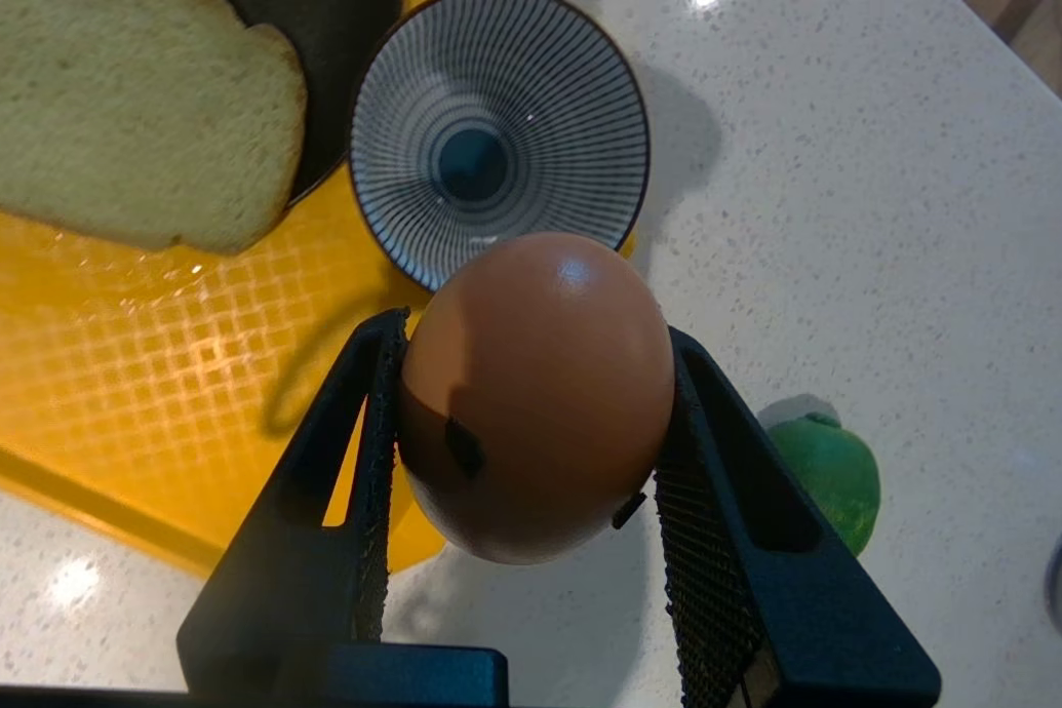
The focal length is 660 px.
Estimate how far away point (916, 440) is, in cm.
38.9
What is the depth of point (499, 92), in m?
0.276
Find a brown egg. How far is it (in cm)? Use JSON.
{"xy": [538, 360], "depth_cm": 9.1}
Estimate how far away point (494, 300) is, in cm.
9.4
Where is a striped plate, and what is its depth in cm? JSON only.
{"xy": [497, 131], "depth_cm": 29.0}
